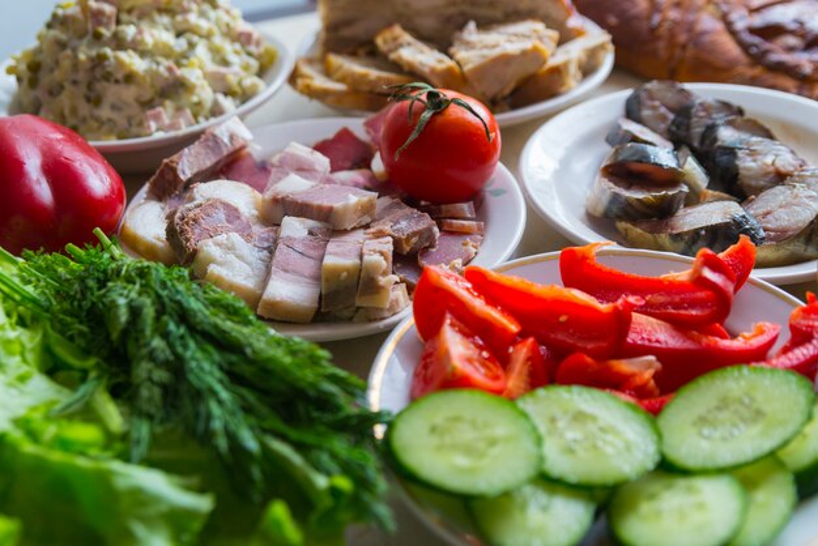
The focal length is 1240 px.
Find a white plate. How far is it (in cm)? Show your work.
Position in the image: (490, 212)
Edges: (141, 188), (518, 243)
Span in the image = √((518 − 141)² + (243 − 188)²) = 381 px
Actual span ≈ 18.8 cm
Distance from the camera = focal length × actual span ÷ span in the image = 1240 × 18.8 ÷ 381 = 61.2 cm
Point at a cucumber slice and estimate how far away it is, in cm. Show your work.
Position in the image: (465, 443)
Edges: (390, 433), (540, 453)
Span in the image = √((540 − 390)² + (453 − 433)²) = 151 px
Actual span ≈ 5.3 cm
Distance from the camera = focal length × actual span ÷ span in the image = 1240 × 5.3 ÷ 151 = 43.5 cm
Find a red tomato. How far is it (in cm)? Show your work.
Position in the image: (441, 148)
Edges: (380, 144), (499, 150)
Span in the image = √((499 − 380)² + (150 − 144)²) = 119 px
Actual span ≈ 5.8 cm
Distance from the camera = focal length × actual span ÷ span in the image = 1240 × 5.8 ÷ 119 = 60.4 cm
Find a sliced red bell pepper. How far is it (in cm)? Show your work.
Position in the image: (557, 312)
Edges: (465, 276), (623, 337)
Span in the image = √((623 − 465)² + (337 − 276)²) = 169 px
Actual span ≈ 6.7 cm
Distance from the camera = focal length × actual span ÷ span in the image = 1240 × 6.7 ÷ 169 = 49.2 cm
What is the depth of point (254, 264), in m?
0.559
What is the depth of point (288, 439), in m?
0.433
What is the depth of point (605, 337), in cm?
48.5
